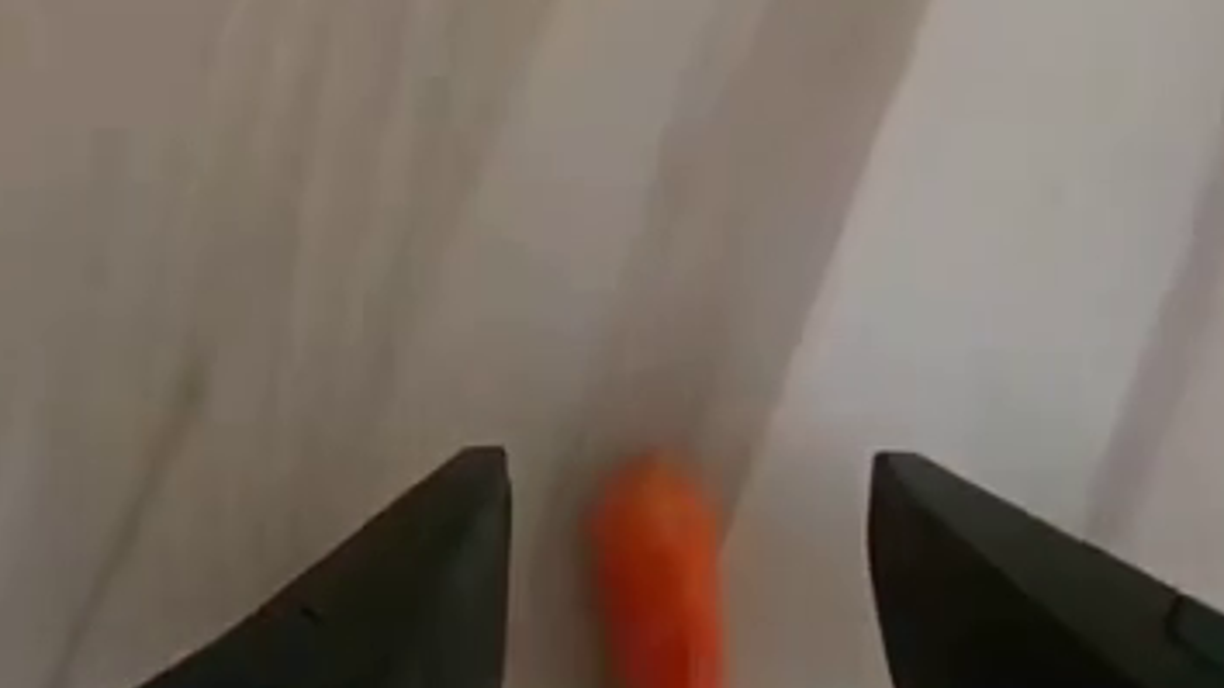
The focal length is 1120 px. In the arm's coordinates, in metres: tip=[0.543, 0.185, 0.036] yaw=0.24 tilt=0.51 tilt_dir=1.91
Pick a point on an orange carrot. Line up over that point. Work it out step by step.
Orange carrot: at (658, 582)
Spot straight below the gripper: (690, 496)
Error right in the image ≈ -0.004 m
Error up in the image ≈ -0.010 m
Image right, in the arm's axes = (cos(yaw), sin(yaw)) = (cos(0.24), sin(0.24)) = (0.971, 0.238)
Image up, in the arm's axes = (-sin(yaw), cos(yaw)) = (-0.238, 0.971)
Move = error right * image right + error up * image up = -0.004 * (0.971, 0.238) + (-0.010) * (-0.238, 0.971) = (-0.002, -0.011) m
New position = tip + move = (0.543, 0.185) + (-0.002, -0.011) = (0.541, 0.174) m
Length of the move = sqrt((-0.002)^2 + (-0.011)^2) = 0.011 m
Lined up to begin with (within 0.02 m)? 0.011 < 0.02, so yes
